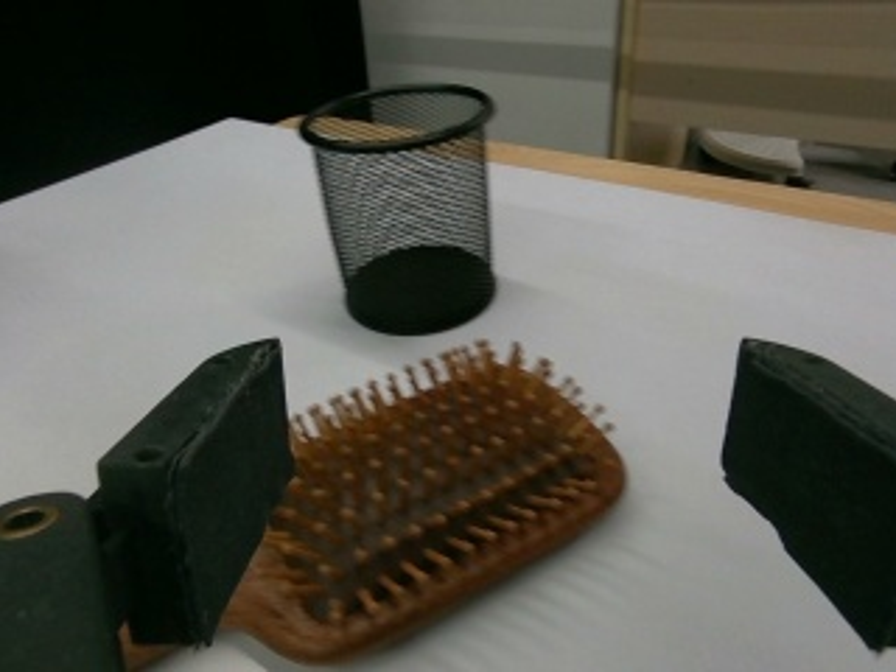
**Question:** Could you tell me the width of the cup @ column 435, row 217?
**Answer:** ~3.1 inches

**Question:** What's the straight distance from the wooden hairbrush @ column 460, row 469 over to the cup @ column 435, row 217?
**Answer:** ~4.9 inches

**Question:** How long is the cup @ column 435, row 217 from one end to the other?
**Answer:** ~4.9 inches

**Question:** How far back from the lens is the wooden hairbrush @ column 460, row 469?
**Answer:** ~7.9 inches

